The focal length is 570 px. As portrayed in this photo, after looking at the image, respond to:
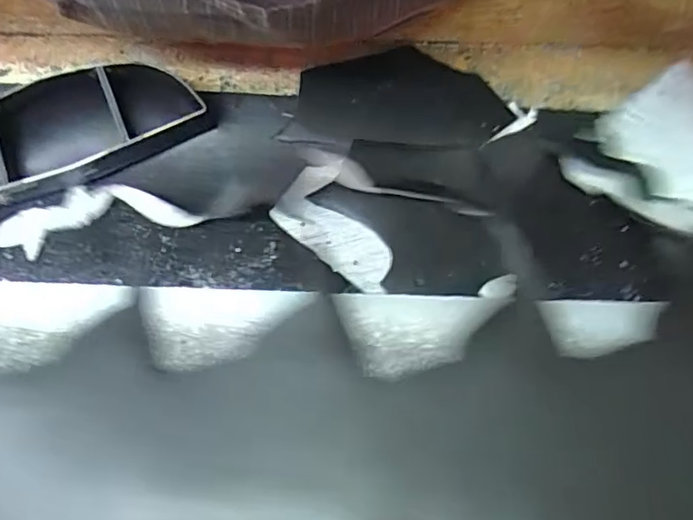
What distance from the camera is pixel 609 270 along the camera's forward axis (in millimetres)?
379

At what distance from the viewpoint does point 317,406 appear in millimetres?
307

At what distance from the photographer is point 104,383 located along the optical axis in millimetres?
301

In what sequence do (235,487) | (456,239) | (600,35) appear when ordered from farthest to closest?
(600,35) → (456,239) → (235,487)

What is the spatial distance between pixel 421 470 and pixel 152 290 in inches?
6.94

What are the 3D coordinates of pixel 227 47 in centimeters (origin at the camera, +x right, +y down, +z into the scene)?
(-8.4, -14.9, 39.6)

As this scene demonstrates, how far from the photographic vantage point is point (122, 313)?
0.31 meters

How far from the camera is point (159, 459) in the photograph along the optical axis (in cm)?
29.1

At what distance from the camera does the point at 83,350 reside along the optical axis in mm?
306

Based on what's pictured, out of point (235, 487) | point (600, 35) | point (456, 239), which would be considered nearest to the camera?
point (235, 487)

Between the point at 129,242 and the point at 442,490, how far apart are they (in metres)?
0.24

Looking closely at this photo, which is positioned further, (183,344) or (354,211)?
(354,211)

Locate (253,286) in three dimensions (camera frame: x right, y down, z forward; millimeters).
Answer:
(-60, 17, 362)

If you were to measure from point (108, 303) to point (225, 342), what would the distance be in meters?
0.07

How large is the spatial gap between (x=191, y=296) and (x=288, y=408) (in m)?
0.08

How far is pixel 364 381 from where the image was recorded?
314mm

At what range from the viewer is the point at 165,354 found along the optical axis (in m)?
0.31

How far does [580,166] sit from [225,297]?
24.2 cm

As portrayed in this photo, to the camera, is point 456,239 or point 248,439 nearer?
point 248,439

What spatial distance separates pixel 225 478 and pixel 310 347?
8.1cm

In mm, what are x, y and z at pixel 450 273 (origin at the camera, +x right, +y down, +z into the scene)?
(65, 9, 363)

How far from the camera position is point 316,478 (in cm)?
29.4

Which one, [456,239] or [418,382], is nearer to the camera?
[418,382]
